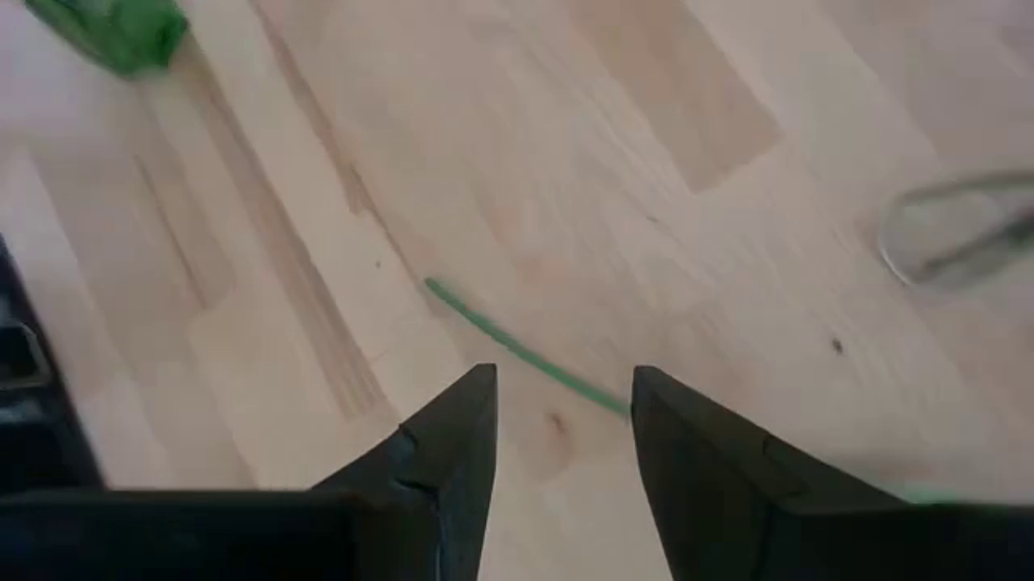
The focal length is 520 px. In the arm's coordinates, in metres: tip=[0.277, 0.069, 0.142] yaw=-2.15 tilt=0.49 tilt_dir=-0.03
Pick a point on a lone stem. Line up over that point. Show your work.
Lone stem: pixel (525, 349)
Going straight down, the gripper lands at: (625, 347)
Gap right in the picture ≈ -0.048 m
Gap up in the picture ≈ -0.002 m
Picture right, in the arm's axes = (cos(yaw), sin(yaw)) = (cos(-2.15), sin(-2.15)) = (-0.547, -0.837)
Picture up, in the arm's axes = (-sin(yaw), cos(yaw)) = (0.837, -0.547)
Move = gap right × picture right + gap up × picture up = -0.048 × (-0.547, -0.837) + (-0.002) × (0.837, -0.547) = (0.025, 0.041) m
New position = tip + move = (0.277, 0.069) + (0.025, 0.041) = (0.302, 0.110) m
Length of the move = √(0.025² + 0.041²) = 0.048 m
Lined up before the move (within 0.02 m)? 0.048 ≥ 0.02, so no
